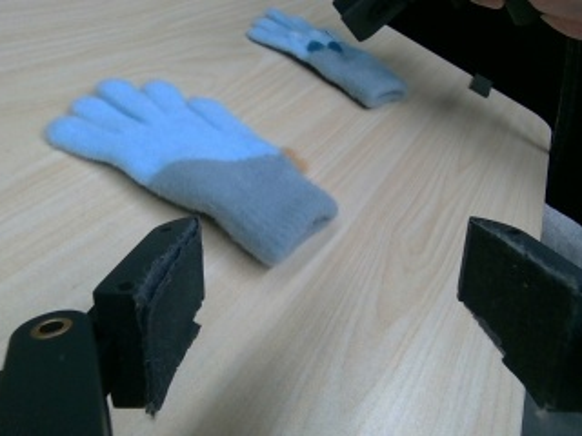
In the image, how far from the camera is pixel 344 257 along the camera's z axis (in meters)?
0.190

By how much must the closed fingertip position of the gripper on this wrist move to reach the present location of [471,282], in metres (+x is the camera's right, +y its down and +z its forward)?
(0.032, 0.008, -0.018)

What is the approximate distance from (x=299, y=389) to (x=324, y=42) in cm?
26.3

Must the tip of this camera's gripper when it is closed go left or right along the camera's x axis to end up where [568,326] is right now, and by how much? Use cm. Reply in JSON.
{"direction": "right", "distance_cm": 3.6}

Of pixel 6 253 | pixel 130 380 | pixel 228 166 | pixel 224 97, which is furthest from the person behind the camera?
pixel 224 97

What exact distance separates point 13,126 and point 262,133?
12.2 centimetres

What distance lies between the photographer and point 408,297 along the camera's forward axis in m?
0.185

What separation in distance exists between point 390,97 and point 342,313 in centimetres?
20.4

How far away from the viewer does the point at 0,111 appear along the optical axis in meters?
0.181

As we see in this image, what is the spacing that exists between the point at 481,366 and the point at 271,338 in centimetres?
9.6

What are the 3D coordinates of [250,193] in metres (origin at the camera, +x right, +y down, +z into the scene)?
(-0.018, -0.011, 0.171)

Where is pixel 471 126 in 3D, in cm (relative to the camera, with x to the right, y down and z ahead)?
(15.6, -7.9, 33.5)

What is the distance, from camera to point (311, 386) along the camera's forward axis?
0.143 metres

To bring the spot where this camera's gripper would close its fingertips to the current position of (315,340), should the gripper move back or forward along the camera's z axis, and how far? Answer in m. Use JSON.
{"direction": "forward", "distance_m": 0.042}

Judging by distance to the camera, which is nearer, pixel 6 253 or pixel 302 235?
pixel 6 253

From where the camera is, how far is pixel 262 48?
305mm

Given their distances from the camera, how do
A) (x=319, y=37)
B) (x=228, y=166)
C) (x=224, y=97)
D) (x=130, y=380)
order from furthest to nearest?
(x=319, y=37)
(x=224, y=97)
(x=228, y=166)
(x=130, y=380)

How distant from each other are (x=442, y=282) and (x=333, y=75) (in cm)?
17.6

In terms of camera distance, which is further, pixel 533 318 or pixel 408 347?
pixel 408 347

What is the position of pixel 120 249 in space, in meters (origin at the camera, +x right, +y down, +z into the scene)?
(-0.066, 0.012, 0.155)

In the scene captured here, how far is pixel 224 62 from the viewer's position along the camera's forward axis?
0.272m

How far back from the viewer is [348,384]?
0.485ft

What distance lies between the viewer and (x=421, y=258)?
0.675 feet

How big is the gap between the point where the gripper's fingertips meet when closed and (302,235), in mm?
61

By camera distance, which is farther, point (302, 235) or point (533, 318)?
point (302, 235)

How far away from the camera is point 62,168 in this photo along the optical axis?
0.172 meters

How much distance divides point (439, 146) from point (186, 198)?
0.206 meters
